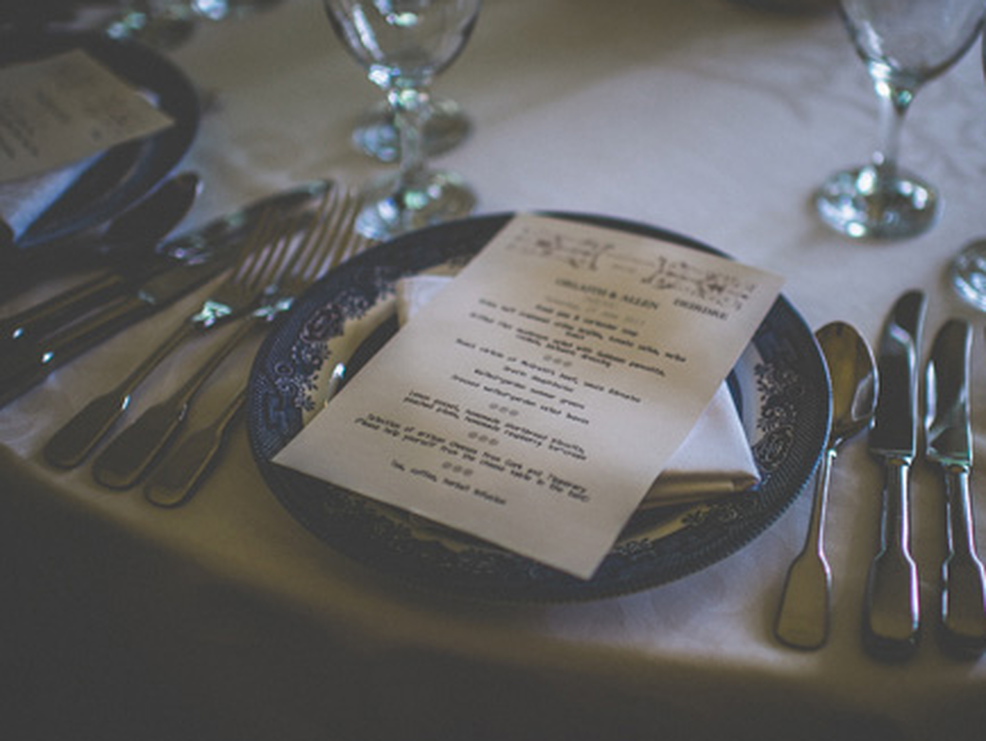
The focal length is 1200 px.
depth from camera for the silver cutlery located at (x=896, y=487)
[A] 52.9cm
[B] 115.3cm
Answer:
[A] 52.9cm
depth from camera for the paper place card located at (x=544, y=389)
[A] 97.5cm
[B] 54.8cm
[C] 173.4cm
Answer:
[B] 54.8cm
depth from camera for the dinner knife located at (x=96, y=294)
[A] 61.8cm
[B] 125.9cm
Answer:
[A] 61.8cm
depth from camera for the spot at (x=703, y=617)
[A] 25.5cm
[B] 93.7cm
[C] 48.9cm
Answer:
[C] 48.9cm
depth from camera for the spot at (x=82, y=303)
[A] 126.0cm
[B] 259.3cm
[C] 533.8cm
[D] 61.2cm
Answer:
[D] 61.2cm
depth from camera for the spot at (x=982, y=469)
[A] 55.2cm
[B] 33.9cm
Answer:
[A] 55.2cm
